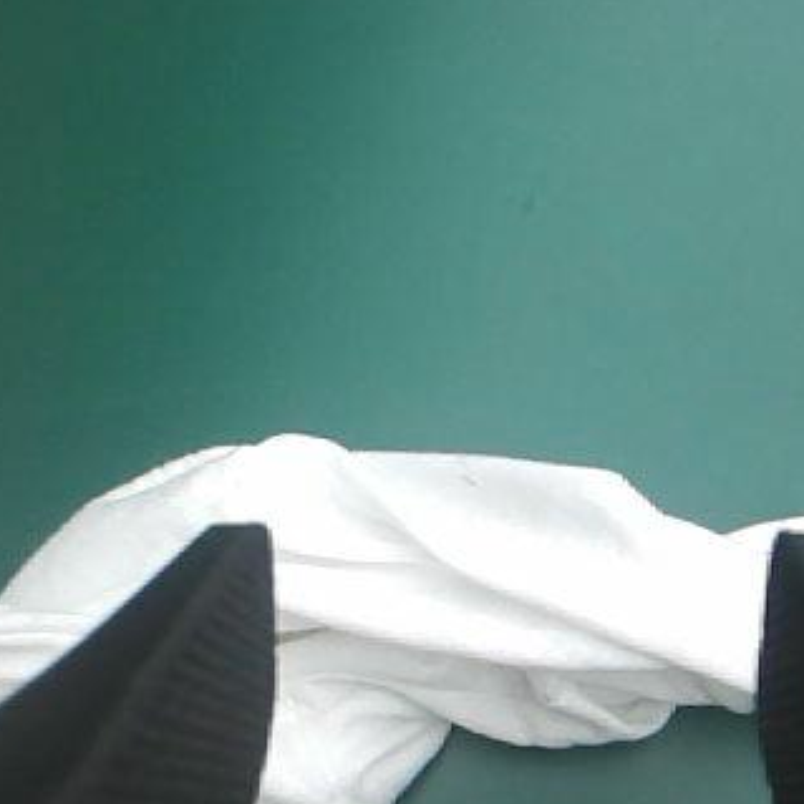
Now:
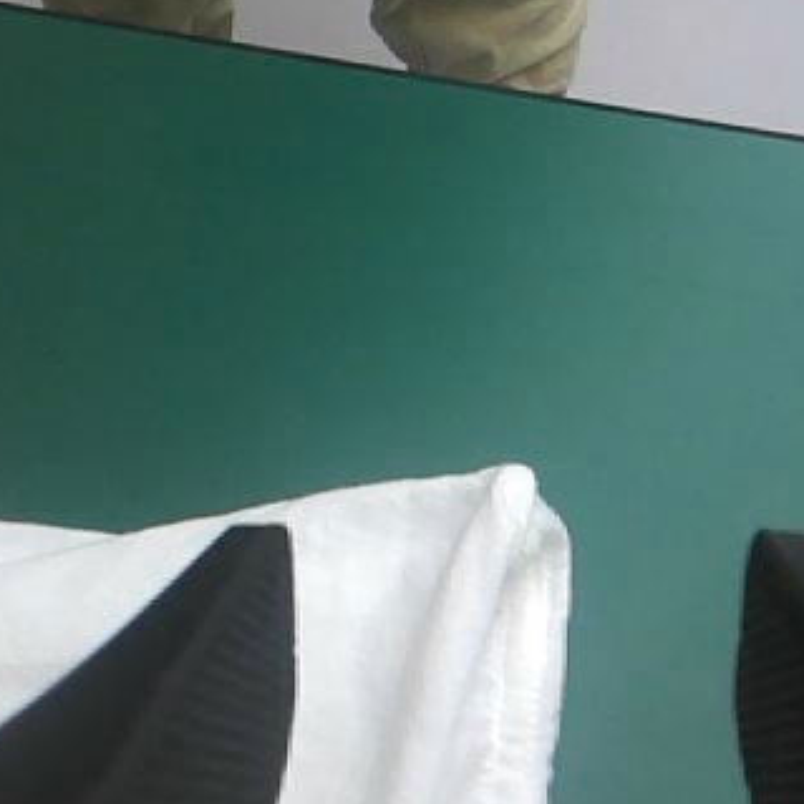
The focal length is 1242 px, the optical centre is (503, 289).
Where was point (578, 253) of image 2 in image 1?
out of view
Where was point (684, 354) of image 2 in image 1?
[636, 36]
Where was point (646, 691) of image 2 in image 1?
[601, 308]
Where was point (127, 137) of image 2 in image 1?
out of view
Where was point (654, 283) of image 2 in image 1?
out of view
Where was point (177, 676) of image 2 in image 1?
on the gripper
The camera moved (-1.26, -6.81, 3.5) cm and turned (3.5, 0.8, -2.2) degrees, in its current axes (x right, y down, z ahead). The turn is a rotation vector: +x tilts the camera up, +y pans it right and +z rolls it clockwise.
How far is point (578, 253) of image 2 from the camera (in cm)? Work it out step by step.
In image 1: out of view, so can't triangulate
Depth by eye ≈ 35.1 cm
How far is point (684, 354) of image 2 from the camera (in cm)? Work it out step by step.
In image 1: (636, 36)
Lens distortion: small
Corrected for the turn = (636, 36) rotated by (-3.5, -0.8, 2.2) degrees = (625, 119)
Disparity in y = 119 − 354 = -235 px
Pixels from centre = 119 − 289 = -170 px
Depth = (focal length × move down − pixels from centre × move ahead) ÷ disparity = (1242 × (-6.81) − (-170) × 3.5) ÷ (-235) = (-8458.02 − (-595)) ÷ (-235) = -7863.02 ÷ (-235) = 33.5 cm
